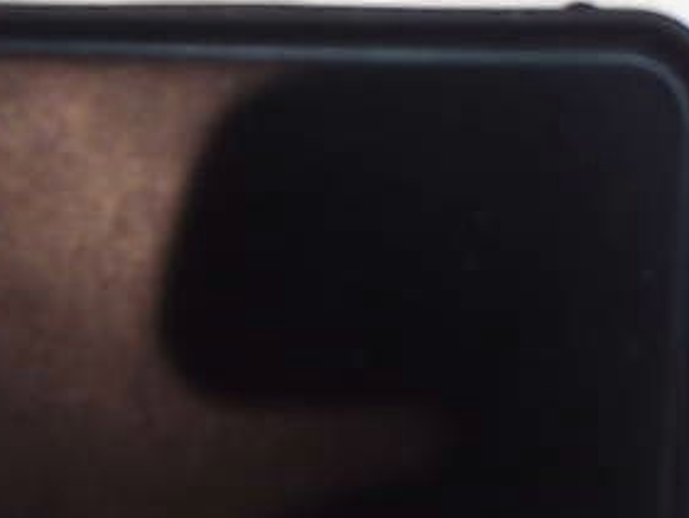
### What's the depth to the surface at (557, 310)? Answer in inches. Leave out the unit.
3.1

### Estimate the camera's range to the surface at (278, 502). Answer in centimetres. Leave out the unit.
8.1

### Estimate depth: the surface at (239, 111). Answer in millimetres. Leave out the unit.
83

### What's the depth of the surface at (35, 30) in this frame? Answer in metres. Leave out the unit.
0.085

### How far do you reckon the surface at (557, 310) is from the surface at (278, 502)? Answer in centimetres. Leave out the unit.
2.5

